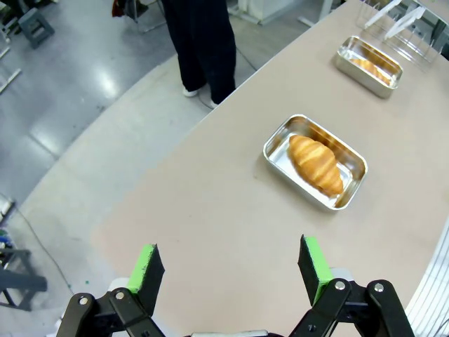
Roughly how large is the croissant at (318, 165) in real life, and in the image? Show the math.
Physical size ≈ 13.5 cm
Opposite edges: (289, 141), (342, 184)
Size in the image = sqrt((342 - 289)^2 + (184 - 141)^2) = 68 px
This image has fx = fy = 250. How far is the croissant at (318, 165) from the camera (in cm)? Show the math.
Distance = focal length * physical size / size in the image = 250 * 13.5 / 68 = 49.6 cm
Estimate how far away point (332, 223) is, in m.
0.451
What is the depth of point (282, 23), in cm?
197.7
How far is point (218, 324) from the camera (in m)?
0.391
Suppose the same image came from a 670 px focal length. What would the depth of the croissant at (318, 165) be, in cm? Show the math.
Distance = focal length * physical size / size in the image = 670 * 13.5 / 68 = 133.0 cm
